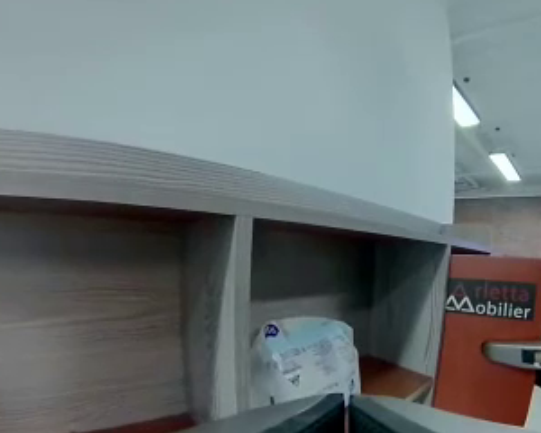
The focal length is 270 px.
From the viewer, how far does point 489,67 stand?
1782mm

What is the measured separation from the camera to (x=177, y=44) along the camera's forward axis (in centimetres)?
27.8

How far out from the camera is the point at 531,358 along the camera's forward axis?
0.208m

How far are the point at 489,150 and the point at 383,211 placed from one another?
4112mm

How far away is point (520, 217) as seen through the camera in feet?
11.894

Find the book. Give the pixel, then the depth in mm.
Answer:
(473, 376), 276 mm

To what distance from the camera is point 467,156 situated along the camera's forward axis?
142.12 inches

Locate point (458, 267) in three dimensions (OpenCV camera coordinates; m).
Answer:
(0.265, 0.067, 0.321)

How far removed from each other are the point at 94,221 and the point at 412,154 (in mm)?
540

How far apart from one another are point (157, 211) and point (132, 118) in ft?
0.431

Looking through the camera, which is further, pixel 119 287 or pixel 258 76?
pixel 258 76

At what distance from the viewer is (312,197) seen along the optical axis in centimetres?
34.6

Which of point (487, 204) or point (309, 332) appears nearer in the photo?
point (309, 332)

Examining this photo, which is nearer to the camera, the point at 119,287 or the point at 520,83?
the point at 119,287

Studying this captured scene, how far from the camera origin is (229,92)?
1.016 feet

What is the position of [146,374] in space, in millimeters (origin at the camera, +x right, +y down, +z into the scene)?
(-130, 148, 243)

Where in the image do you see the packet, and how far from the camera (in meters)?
[305, 359], 0.257 meters

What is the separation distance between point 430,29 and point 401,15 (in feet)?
0.553

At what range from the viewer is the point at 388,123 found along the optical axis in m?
0.474
